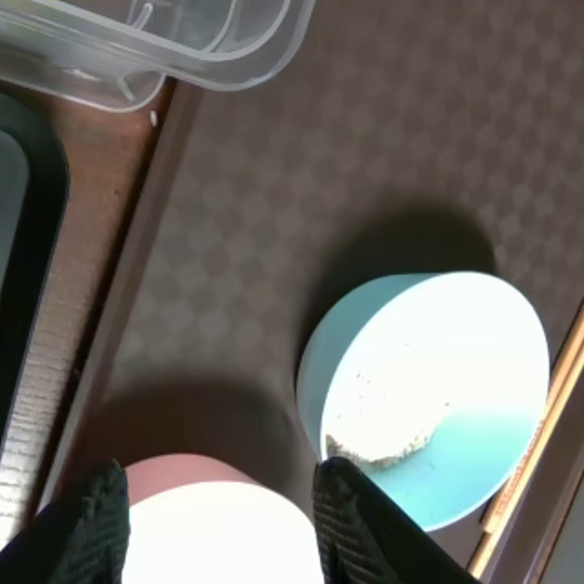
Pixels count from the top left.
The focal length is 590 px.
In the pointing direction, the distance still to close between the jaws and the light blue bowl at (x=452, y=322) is 7.0 inches.
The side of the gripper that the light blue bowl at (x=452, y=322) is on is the right.
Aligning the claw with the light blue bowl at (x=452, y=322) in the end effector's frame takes 4.6 inches to the right and 2.9 inches down.
